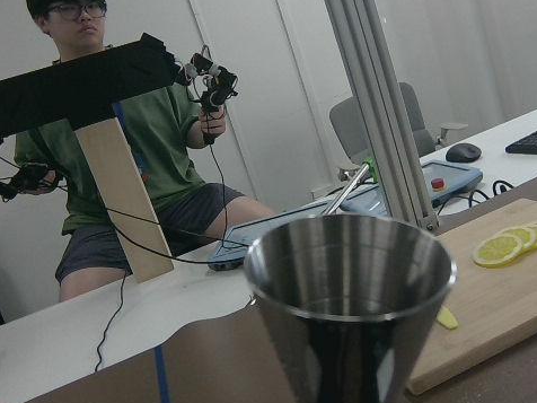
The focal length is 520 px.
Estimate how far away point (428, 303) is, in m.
0.137
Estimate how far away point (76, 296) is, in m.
1.367
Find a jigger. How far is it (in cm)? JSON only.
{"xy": [349, 287], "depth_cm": 18.4}
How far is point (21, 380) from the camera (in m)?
0.948
